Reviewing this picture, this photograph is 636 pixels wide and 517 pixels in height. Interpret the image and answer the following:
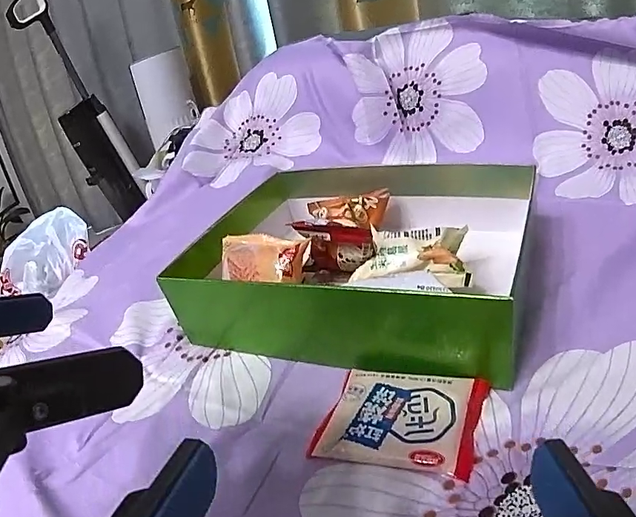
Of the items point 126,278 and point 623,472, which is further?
point 126,278

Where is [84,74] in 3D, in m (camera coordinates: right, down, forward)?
(-0.937, -0.749, 1.532)

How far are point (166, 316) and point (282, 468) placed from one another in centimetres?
22.7

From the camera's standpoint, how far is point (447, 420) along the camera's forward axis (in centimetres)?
22.9

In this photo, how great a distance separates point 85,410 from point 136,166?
1.517 metres

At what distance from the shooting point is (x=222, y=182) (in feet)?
2.287

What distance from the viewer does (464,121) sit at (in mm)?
588

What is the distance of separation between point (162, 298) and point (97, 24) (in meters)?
1.458

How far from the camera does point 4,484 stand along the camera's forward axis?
10.47 inches

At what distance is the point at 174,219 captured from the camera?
2.059 feet

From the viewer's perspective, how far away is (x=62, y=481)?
0.863 feet

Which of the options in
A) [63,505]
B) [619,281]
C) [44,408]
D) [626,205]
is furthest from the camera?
[626,205]

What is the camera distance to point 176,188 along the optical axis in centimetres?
69.7

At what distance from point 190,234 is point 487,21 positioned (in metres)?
0.482

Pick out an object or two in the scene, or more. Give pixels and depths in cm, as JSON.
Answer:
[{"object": "green box", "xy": [347, 328], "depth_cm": 27.9}]

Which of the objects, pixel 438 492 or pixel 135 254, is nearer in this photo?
pixel 438 492

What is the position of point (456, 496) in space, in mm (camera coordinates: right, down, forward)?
(67, 118, 197)

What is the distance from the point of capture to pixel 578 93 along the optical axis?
0.487 meters
